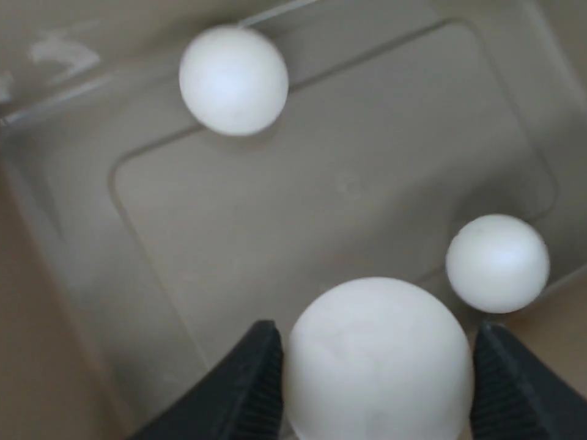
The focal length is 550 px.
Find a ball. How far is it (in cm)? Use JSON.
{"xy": [378, 367], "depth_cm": 10.0}
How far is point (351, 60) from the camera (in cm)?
23.8
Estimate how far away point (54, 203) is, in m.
0.206
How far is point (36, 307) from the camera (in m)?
0.188
